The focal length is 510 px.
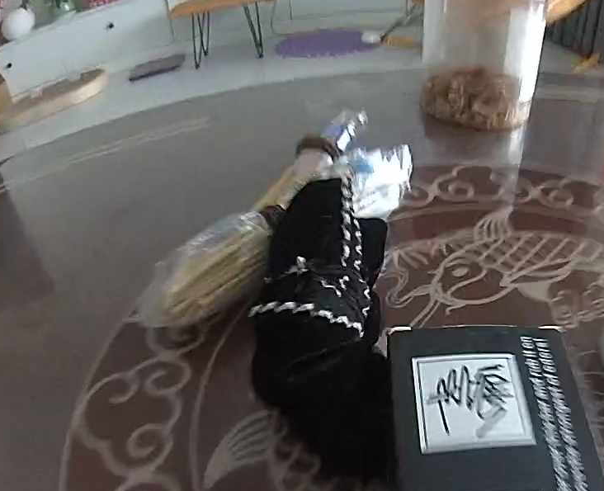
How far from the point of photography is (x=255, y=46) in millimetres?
2437

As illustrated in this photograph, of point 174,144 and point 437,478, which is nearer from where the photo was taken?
point 437,478

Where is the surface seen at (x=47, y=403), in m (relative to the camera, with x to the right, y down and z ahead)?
(-0.114, 0.058, 0.195)

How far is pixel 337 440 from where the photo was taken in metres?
0.138

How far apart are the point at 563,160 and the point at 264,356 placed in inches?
10.10

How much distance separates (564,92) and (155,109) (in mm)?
363

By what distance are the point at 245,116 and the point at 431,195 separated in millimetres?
180

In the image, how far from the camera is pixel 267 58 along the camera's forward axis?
2244 mm

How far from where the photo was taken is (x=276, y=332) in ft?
0.490

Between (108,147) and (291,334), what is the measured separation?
313mm

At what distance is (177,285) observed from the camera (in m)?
0.199

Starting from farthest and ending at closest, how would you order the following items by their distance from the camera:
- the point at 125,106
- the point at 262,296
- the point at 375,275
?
the point at 125,106
the point at 375,275
the point at 262,296

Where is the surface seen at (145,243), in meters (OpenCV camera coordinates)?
(-0.086, -0.005, 0.272)

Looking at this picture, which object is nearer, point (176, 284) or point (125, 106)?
point (176, 284)

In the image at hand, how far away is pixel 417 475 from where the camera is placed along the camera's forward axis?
0.373 ft

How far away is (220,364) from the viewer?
197 millimetres

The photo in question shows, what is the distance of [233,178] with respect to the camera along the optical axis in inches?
12.35

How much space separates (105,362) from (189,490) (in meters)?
0.078

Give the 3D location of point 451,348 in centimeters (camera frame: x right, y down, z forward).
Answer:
(4.4, 3.0, 14.4)

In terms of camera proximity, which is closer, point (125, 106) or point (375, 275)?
point (375, 275)

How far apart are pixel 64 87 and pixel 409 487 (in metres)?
2.743

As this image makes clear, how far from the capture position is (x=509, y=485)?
10.7 centimetres

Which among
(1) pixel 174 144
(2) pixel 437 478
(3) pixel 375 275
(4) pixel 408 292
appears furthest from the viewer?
(1) pixel 174 144
